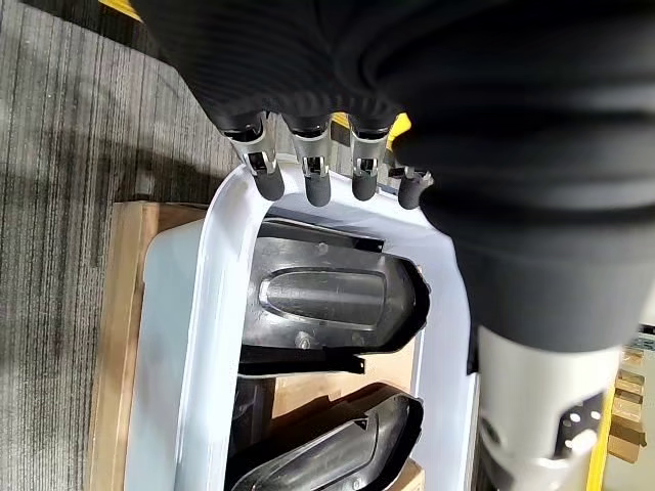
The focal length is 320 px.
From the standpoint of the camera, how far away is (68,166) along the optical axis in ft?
1.641

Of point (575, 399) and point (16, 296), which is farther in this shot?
point (16, 296)

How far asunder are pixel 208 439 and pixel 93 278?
485 mm

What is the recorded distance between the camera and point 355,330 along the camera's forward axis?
0.374 metres

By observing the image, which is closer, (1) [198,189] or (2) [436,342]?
(2) [436,342]

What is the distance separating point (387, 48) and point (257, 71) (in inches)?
1.37

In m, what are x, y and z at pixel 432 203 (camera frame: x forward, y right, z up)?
(0.067, 0.020, 0.013)

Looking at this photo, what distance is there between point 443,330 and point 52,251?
604 millimetres

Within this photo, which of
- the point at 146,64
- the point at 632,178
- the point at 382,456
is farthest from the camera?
the point at 146,64

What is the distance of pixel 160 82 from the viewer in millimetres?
576

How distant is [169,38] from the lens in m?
0.069

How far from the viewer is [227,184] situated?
0.613ft

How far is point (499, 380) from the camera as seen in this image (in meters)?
0.068

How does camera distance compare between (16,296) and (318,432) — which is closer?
(318,432)

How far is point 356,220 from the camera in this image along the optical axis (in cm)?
30.8

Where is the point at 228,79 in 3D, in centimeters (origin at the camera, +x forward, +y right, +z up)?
(7.8, -2.6, 4.5)

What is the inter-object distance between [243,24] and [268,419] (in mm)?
315

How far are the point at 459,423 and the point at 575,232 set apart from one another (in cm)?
46.9

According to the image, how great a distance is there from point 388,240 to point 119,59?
544 mm

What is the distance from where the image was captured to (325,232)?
33.5 cm

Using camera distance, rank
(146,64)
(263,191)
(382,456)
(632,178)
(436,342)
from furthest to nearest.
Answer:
(146,64) → (436,342) → (382,456) → (263,191) → (632,178)

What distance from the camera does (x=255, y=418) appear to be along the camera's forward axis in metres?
0.298

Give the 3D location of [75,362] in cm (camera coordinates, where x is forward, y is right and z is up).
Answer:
(52.6, -42.5, -16.2)
